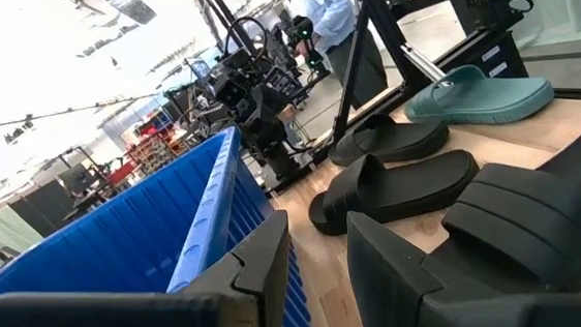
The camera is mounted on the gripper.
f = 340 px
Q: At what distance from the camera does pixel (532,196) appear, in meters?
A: 0.264 meters from the camera.
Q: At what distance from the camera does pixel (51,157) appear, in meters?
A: 5.278 meters from the camera.
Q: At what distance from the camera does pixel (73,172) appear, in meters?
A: 5.432 meters from the camera.
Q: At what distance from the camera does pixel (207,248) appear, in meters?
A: 0.210 meters from the camera.
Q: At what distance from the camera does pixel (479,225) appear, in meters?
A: 0.287 meters from the camera.
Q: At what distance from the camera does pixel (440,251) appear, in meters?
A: 0.333 meters from the camera.
